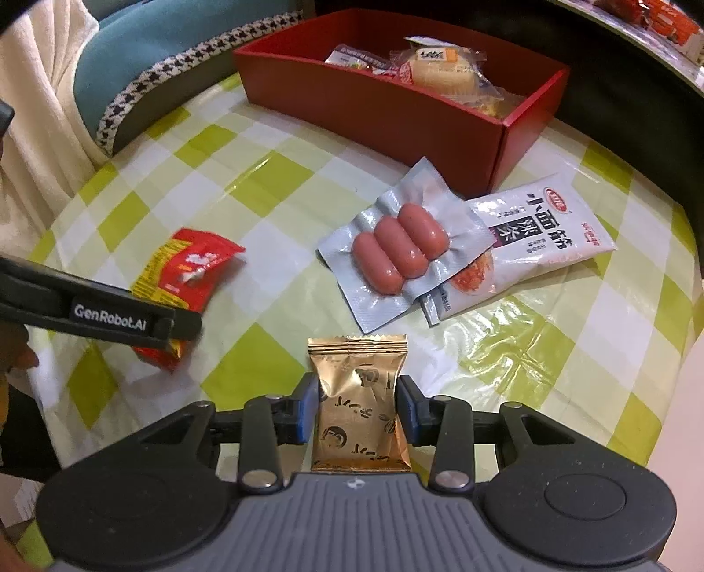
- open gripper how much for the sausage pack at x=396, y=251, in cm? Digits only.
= 9.0
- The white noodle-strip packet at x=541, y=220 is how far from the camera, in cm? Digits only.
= 17.8
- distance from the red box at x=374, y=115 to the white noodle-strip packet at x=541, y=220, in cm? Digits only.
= 13.9
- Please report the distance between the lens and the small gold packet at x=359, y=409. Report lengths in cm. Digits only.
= 13.8
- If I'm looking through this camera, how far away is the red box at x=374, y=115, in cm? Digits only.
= 21.2
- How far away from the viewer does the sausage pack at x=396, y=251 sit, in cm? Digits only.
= 18.3
